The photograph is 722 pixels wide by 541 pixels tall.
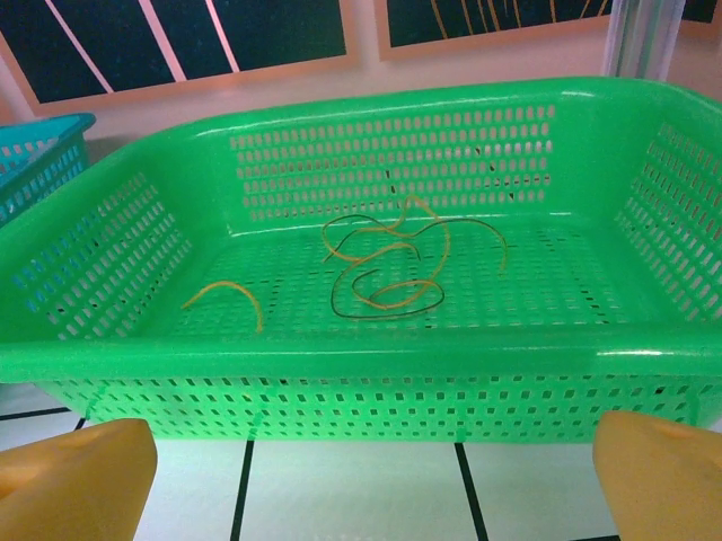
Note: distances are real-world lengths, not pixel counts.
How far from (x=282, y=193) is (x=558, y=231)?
0.214m

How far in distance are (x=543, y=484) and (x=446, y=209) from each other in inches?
8.48

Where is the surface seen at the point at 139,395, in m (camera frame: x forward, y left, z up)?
(0.181, 0.090, -0.049)

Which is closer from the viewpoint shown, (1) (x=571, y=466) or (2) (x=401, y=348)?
(2) (x=401, y=348)

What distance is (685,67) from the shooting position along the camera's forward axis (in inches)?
15.02

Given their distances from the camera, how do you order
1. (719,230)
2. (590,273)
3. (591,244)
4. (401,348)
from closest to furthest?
(401,348) < (719,230) < (590,273) < (591,244)

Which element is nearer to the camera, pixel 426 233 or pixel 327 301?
pixel 327 301

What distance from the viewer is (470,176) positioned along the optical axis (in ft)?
1.110

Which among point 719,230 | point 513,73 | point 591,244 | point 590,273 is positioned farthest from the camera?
point 513,73

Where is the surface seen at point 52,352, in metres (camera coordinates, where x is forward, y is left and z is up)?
(0.140, 0.098, -0.024)

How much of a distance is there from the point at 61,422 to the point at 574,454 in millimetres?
265

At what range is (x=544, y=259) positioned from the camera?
0.297m

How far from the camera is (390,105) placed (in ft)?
1.066

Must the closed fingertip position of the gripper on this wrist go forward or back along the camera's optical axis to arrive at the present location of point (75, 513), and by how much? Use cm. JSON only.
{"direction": "back", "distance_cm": 2.2}

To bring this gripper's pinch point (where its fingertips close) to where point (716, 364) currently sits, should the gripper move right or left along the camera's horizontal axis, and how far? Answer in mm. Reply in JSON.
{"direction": "right", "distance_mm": 88}

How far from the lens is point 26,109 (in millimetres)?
439

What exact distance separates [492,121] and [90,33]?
0.371 m

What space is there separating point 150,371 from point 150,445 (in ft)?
0.147

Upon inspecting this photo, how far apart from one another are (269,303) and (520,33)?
0.351 meters

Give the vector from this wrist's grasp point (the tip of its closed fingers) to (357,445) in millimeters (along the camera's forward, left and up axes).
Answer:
(118, 4, -47)

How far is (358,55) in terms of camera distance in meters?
0.426

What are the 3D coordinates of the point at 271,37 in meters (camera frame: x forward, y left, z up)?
(0.414, 0.084, 0.223)

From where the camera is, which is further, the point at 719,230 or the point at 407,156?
the point at 407,156

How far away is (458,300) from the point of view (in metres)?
0.277

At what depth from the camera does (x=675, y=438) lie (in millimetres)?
75

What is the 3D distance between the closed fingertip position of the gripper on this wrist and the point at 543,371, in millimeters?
53

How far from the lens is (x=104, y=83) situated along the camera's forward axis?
430 millimetres
